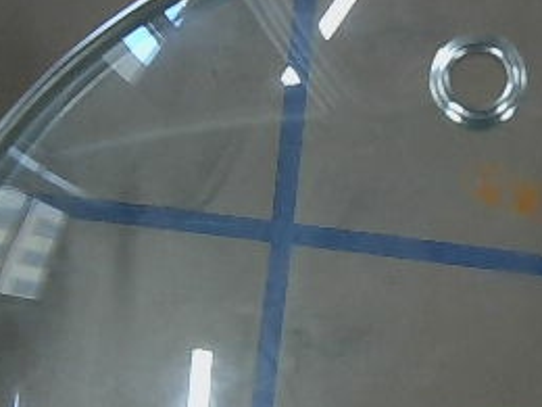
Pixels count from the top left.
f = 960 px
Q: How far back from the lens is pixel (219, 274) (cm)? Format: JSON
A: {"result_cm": 42.7}
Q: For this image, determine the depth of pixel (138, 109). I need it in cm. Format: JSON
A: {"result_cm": 19.7}
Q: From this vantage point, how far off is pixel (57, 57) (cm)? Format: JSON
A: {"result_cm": 44.8}
